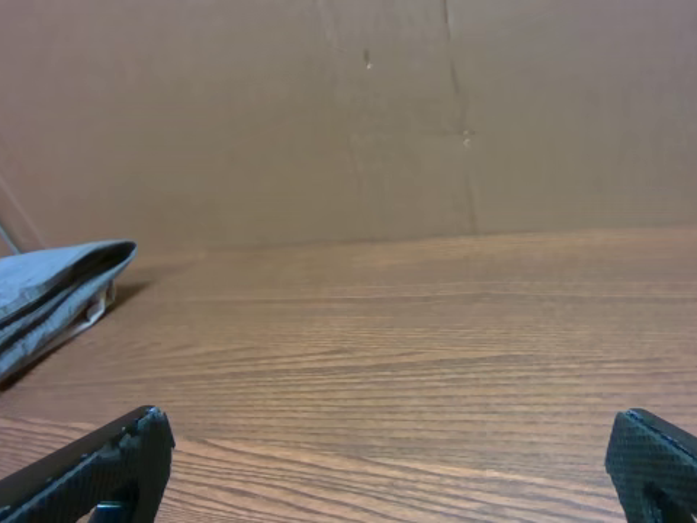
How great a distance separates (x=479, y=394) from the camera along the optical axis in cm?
35.3

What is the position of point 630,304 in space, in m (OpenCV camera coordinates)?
(0.258, 0.039, 0.408)

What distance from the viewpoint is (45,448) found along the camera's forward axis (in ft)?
1.384

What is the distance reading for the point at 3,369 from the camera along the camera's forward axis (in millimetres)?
519

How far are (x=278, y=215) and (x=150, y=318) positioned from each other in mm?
224

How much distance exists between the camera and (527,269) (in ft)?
1.662

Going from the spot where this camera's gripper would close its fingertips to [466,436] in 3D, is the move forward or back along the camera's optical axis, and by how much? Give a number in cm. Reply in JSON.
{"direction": "forward", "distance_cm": 22.6}

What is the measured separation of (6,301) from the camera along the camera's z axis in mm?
543

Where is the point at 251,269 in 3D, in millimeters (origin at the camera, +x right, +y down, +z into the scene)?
(-135, 11, 684)

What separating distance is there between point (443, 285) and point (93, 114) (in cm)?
58.5

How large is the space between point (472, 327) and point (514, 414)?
0.116 meters

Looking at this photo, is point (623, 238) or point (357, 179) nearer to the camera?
point (623, 238)

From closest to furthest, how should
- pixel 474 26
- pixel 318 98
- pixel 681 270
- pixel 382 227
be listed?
pixel 681 270
pixel 474 26
pixel 318 98
pixel 382 227

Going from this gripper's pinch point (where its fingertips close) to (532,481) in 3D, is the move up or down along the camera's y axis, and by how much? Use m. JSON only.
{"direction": "down", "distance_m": 0.100}

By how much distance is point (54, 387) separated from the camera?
0.510m

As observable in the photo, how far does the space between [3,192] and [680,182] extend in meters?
1.071

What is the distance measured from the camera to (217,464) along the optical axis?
355mm

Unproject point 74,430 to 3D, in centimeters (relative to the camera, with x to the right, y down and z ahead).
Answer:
(-24.0, 14.9, 43.5)

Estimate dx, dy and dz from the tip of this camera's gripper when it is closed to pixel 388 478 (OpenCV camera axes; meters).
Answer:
(0.018, 0.107, 0.212)

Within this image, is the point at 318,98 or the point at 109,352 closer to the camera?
the point at 109,352

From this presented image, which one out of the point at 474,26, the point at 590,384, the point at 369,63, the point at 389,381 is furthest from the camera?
the point at 369,63

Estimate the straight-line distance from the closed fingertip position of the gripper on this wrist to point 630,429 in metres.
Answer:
0.046

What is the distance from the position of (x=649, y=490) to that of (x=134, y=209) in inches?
33.25

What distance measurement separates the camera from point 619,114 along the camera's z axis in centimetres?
48.1

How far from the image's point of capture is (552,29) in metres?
0.466

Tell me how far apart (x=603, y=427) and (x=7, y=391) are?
57.0 centimetres

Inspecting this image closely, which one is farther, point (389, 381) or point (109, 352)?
point (109, 352)
